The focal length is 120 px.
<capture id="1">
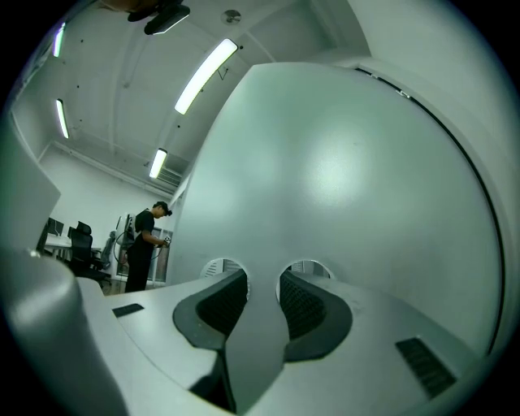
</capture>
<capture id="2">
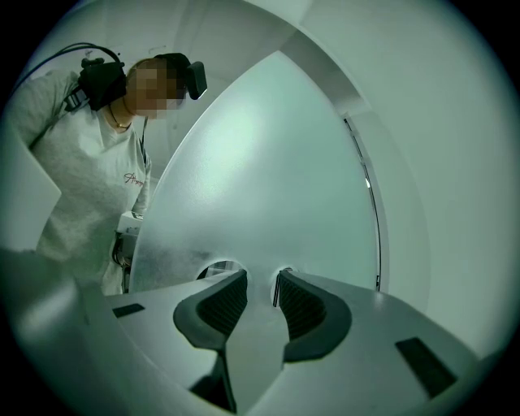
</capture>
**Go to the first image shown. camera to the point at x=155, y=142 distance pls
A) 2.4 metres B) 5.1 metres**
A)

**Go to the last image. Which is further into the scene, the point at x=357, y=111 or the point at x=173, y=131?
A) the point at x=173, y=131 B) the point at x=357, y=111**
A)

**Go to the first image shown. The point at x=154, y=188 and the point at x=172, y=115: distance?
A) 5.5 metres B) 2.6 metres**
B)

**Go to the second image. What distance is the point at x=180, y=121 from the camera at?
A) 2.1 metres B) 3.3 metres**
A)

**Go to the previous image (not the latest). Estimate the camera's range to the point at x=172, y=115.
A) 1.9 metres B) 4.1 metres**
A)

